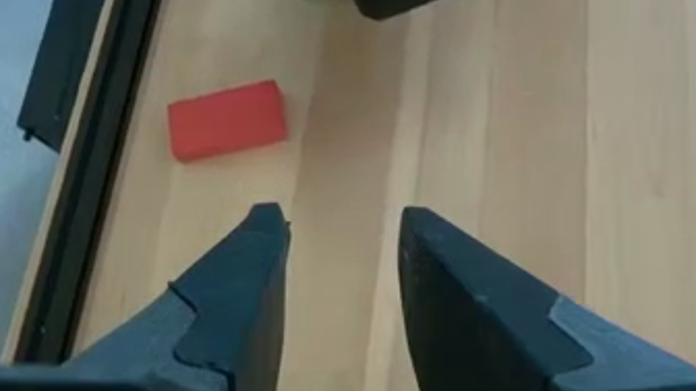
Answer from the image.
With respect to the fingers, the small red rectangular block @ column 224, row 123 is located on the left.
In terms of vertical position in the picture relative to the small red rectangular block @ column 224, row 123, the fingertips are further down.
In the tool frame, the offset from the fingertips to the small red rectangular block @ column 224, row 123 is 4.2 cm left, 6.6 cm down and 23.6 cm forward.
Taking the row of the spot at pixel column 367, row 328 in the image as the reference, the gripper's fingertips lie above it.
